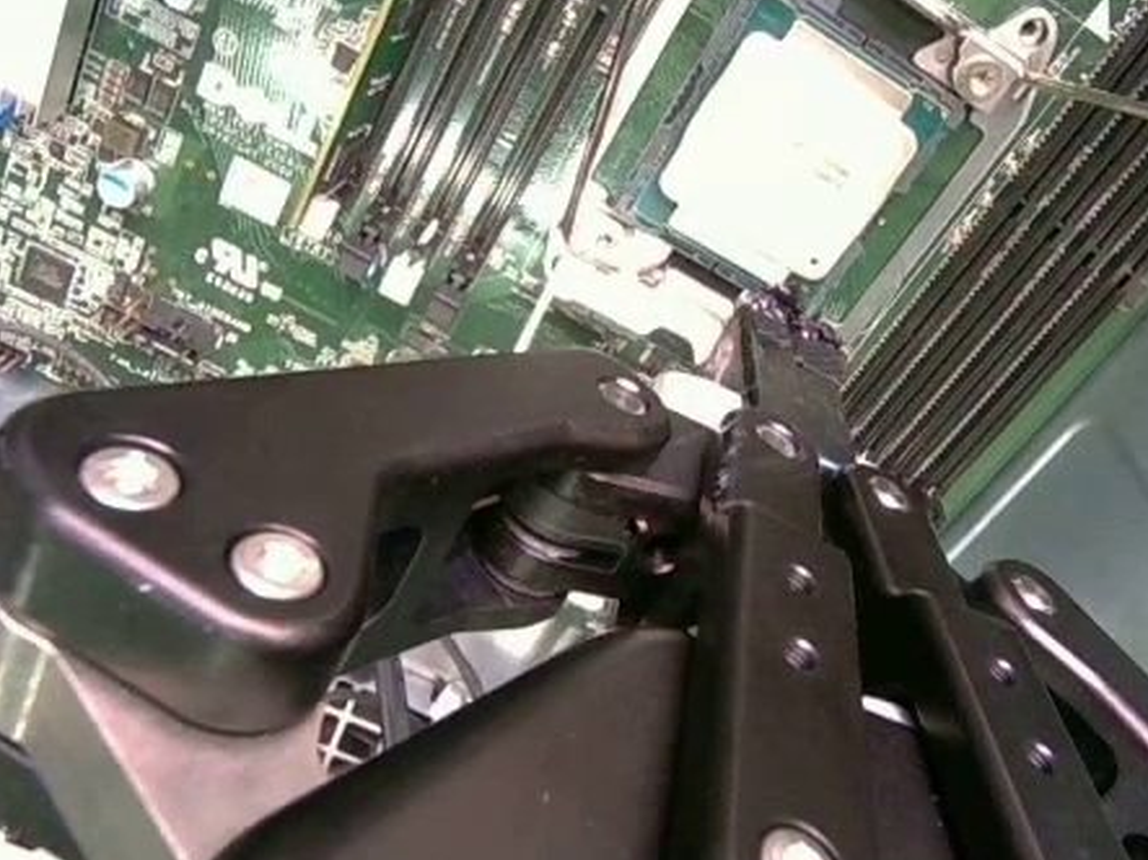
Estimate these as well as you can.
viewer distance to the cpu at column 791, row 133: 20.8 cm.
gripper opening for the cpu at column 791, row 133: 4.3 cm.
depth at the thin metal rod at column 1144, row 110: 16.3 cm.
